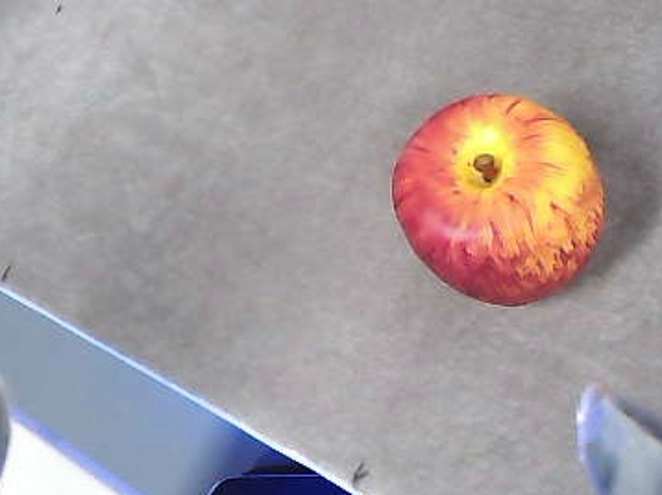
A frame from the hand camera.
end effector to the apple at (x=500, y=196) axial: 14.5 cm
the apple at (x=500, y=196) left-right relation to gripper: right
